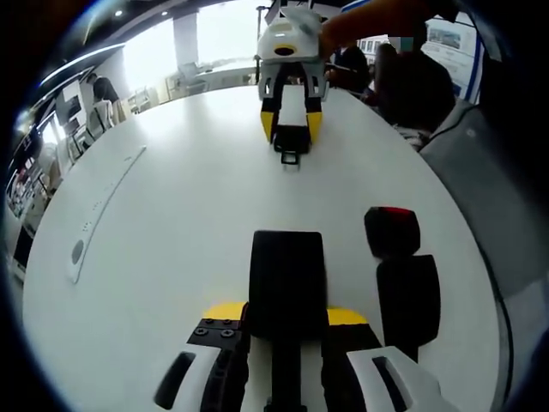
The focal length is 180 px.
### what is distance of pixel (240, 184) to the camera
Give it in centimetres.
20.9 cm

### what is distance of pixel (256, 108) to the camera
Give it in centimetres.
37.5 cm

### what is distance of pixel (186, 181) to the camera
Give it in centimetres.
21.4 cm

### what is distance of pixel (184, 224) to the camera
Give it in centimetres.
17.4 cm

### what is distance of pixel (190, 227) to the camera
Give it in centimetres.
17.2 cm

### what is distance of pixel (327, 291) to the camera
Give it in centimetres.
13.8 cm

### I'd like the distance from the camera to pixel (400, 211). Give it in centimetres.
15.3 cm

